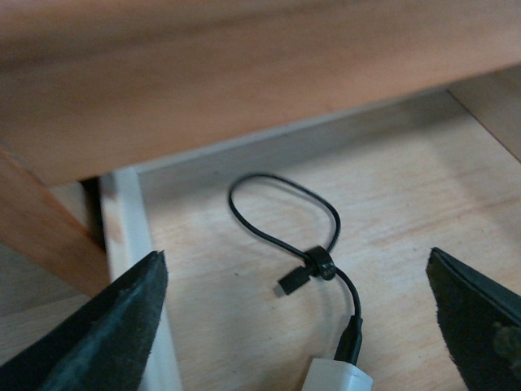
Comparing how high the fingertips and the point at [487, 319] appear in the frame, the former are higher.
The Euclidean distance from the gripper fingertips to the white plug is 5 inches.
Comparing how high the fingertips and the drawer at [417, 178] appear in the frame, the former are lower.
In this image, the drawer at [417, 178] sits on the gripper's right.
